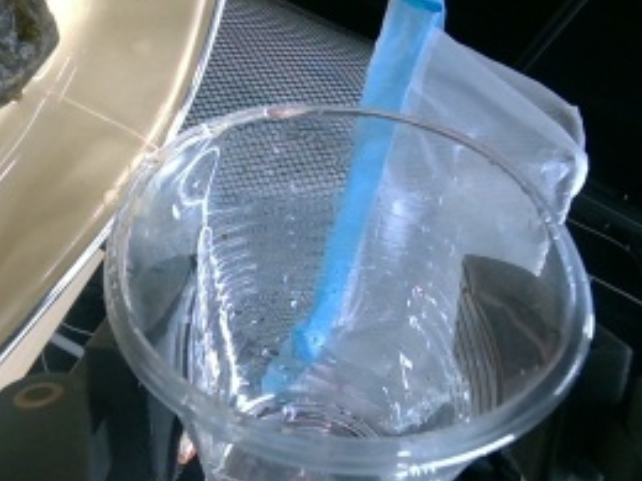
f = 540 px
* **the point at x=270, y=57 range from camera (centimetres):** 29.4
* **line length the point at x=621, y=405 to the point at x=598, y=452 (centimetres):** 0.8
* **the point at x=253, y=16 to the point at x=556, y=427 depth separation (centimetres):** 22.1
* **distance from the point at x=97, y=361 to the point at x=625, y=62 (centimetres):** 116.1
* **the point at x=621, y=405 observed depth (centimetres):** 7.8
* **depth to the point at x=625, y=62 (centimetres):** 102.0
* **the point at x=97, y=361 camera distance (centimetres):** 7.3
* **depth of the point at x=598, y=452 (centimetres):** 8.0
